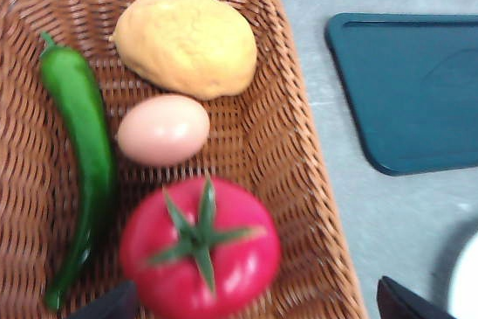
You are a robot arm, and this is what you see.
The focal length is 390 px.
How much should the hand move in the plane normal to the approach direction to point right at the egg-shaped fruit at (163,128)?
left by 6.1 cm, up by 2.2 cm
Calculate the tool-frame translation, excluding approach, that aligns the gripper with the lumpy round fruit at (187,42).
left by 4.6 cm, up by 7.3 cm
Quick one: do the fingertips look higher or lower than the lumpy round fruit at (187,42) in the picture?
lower
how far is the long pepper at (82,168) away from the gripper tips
approximately 16.6 cm
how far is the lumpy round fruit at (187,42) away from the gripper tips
approximately 18.7 cm
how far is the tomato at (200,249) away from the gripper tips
approximately 7.5 cm
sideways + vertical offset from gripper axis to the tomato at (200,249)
left by 2.9 cm, down by 2.2 cm
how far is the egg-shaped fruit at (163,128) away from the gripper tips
approximately 15.6 cm
